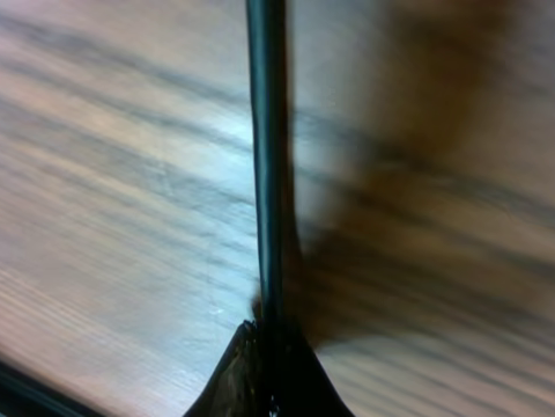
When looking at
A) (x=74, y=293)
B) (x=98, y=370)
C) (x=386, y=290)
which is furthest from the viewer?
(x=98, y=370)

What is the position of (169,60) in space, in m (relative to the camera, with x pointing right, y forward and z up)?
(-0.018, 0.063, 0.025)

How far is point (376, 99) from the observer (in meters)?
0.056

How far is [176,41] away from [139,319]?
86 mm

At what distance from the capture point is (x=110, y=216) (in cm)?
9.1

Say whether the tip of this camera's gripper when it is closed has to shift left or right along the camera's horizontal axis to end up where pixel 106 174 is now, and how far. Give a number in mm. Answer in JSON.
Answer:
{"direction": "left", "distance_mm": 38}

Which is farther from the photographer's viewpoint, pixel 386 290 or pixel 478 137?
pixel 386 290

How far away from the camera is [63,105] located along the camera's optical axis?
76mm

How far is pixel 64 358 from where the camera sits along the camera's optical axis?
0.503 feet

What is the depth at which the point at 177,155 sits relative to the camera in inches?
2.91

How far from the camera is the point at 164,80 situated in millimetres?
65

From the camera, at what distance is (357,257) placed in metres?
0.074

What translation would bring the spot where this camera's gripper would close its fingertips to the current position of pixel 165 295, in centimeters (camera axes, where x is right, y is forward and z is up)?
(-3.1, 0.9, 1.0)

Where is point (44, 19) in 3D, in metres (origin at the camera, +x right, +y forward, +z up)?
(-0.041, 0.065, 0.033)

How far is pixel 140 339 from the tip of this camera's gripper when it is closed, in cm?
5.4

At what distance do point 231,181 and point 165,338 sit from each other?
0.069m

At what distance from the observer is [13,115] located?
0.268 ft

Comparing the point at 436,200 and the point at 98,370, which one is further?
the point at 98,370

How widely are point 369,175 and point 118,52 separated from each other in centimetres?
4.8

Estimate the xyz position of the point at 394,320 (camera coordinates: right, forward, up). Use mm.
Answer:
(26, 81, -24)

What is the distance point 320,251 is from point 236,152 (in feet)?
0.086

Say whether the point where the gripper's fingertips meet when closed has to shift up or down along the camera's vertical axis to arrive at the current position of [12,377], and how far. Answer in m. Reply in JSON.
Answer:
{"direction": "down", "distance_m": 0.046}

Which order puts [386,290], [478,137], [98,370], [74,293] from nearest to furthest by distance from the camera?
1. [478,137]
2. [386,290]
3. [74,293]
4. [98,370]

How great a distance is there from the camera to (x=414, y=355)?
86 millimetres

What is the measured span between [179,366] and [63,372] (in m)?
0.074

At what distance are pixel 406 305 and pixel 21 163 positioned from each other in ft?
0.310
